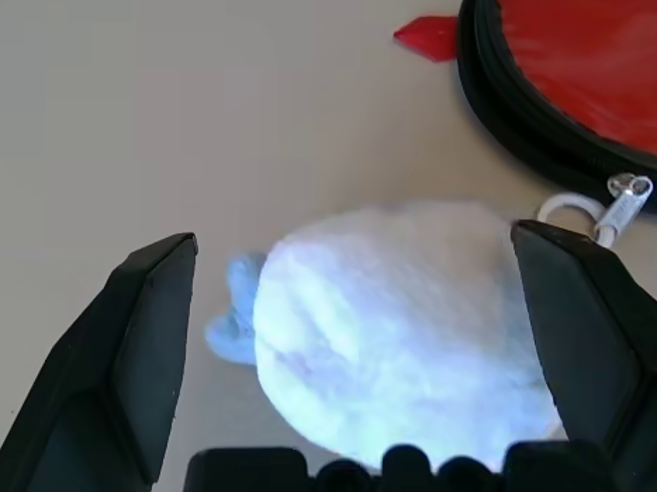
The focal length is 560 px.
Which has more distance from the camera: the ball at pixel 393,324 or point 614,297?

The ball at pixel 393,324

